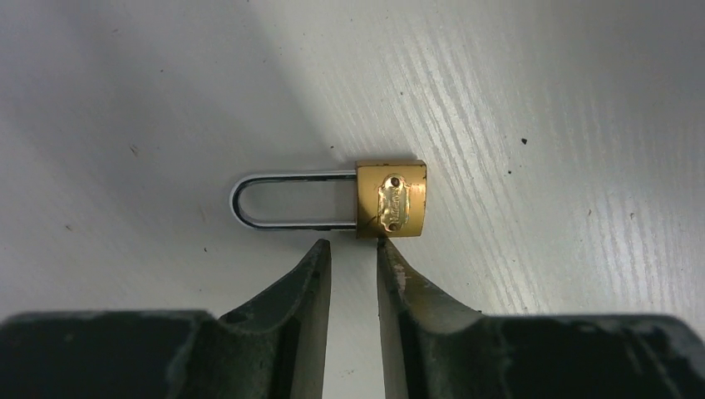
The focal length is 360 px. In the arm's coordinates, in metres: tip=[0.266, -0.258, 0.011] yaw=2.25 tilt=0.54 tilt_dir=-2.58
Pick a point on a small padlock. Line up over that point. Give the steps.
Small padlock: pixel (391, 199)
Going straight down, the gripper lands at: (352, 242)
Error right in the picture: about 0.014 m
Error up in the picture: about 0.022 m
Picture right, in the arm's axes = (cos(yaw), sin(yaw)) = (cos(2.25), sin(2.25)) = (-0.628, 0.778)
Picture up, in the arm's axes = (-sin(yaw), cos(yaw)) = (-0.778, -0.628)
Move = error right * picture right + error up * picture up = 0.014 * (-0.628, 0.778) + 0.022 * (-0.778, -0.628) = (-0.026, -0.003) m
Target = tip + move = (0.266, -0.258) + (-0.026, -0.003) = (0.240, -0.261) m
Distance to move = sqrt((-0.026)^2 + (-0.003)^2) = 0.026 m
Lined up before the move (within 0.02 m)? 0.026 >= 0.02, so no
